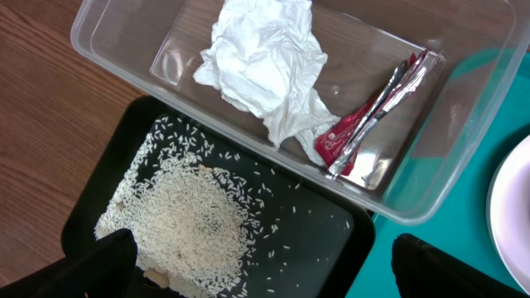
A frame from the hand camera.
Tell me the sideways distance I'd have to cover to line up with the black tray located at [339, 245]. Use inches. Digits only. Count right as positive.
+3.0
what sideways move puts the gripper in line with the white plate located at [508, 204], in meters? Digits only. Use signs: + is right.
+0.224
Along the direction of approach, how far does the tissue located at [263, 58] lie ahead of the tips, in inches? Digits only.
8.3
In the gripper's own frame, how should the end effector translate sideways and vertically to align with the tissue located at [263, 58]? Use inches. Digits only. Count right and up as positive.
(-0.1, +1.4)
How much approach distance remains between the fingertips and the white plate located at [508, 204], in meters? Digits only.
0.128
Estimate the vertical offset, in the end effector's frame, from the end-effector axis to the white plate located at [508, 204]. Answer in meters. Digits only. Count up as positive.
-0.080
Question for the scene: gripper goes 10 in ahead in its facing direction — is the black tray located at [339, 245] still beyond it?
No.
